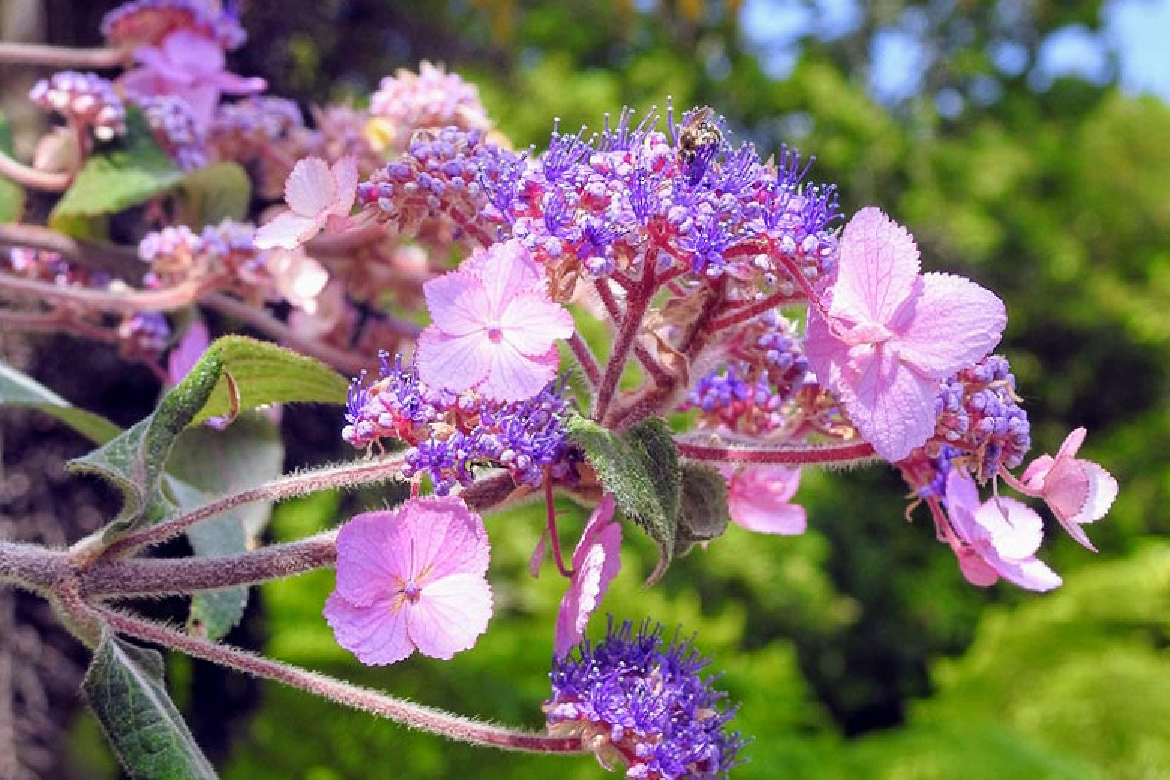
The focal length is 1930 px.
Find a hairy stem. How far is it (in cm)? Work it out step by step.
Pixel: (341, 689)
Edges: (98, 612), (579, 752)
Size in pixels = sqrt((579 - 98)^2 + (752 - 612)^2) = 501 px
Actual size ≈ 8.1 cm
Distance from the camera = focal length * actual size / size in pixels = 1930 * 8.1 / 501 = 31.2 cm
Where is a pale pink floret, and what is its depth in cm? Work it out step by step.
Pixel: (896, 333)
Edges: (887, 216), (899, 459)
Size in pixels = sqrt((899 - 887)^2 + (459 - 216)^2) = 243 px
Actual size ≈ 3.8 cm
Distance from the camera = focal length * actual size / size in pixels = 1930 * 3.8 / 243 = 30.2 cm
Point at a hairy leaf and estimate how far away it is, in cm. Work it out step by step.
Pixel: (636, 476)
Edges: (579, 416), (672, 555)
Size in pixels = sqrt((672 - 579)^2 + (555 - 416)^2) = 167 px
Actual size ≈ 2.6 cm
Distance from the camera = focal length * actual size / size in pixels = 1930 * 2.6 / 167 = 30.0 cm
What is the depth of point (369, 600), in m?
0.304
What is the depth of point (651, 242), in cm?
30.7
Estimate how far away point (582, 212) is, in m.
0.307
